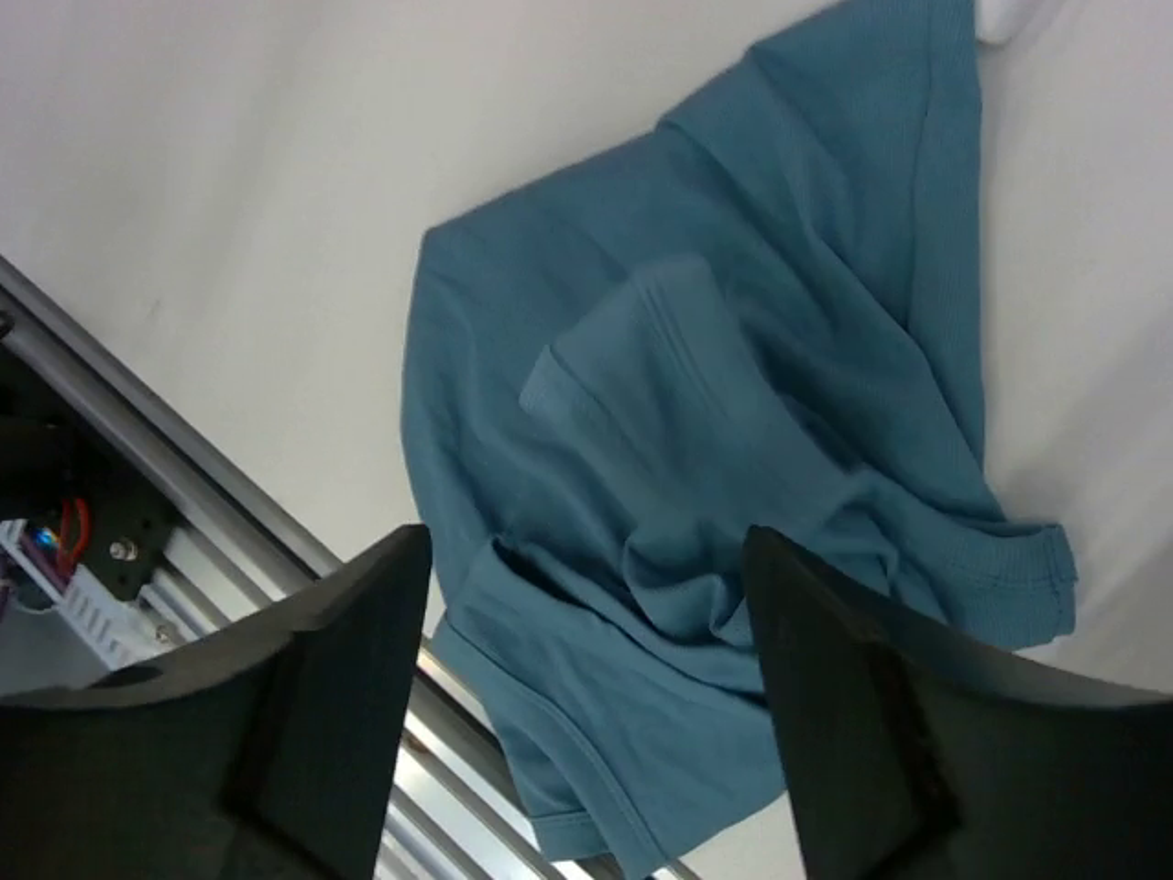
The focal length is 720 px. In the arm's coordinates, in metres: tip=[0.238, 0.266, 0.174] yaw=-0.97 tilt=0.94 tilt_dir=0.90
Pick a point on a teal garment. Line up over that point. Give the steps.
Teal garment: pixel (699, 338)
Going straight down, the gripper lands at: (724, 502)
Offset right in the image ≈ -0.005 m
Offset up in the image ≈ 0.060 m
Image right, in the arm's axes = (cos(yaw), sin(yaw)) = (cos(-0.97), sin(-0.97)) = (0.565, -0.825)
Image up, in the arm's axes = (-sin(yaw), cos(yaw)) = (0.825, 0.565)
Move = offset right × image right + offset up × image up = -0.005 × (0.565, -0.825) + 0.060 × (0.825, 0.565) = (0.047, 0.038) m
New position = tip + move = (0.238, 0.266) + (0.047, 0.038) = (0.285, 0.304) m
Length of the move = √(0.047² + 0.038²) = 0.060 m
Lined up before the move (within 0.02 m)? 0.060 ≥ 0.02, so no
